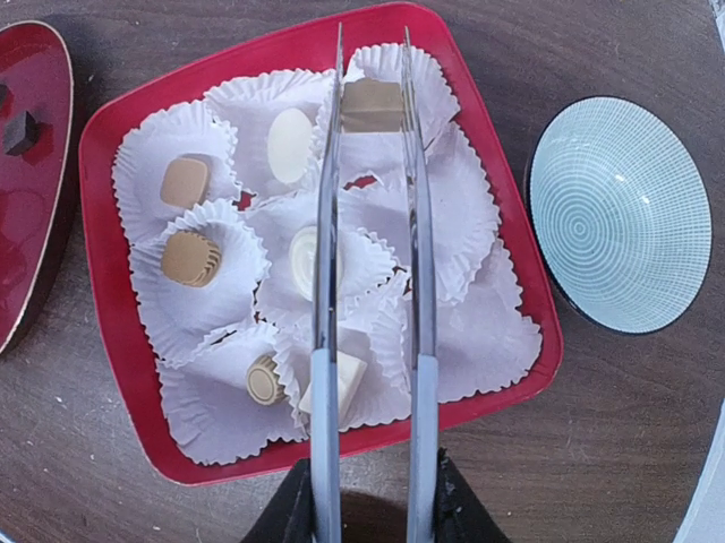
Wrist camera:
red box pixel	column 101, row 283
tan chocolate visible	yes
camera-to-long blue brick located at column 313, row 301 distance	can't see any long blue brick
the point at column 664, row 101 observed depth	21 cm
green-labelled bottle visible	no
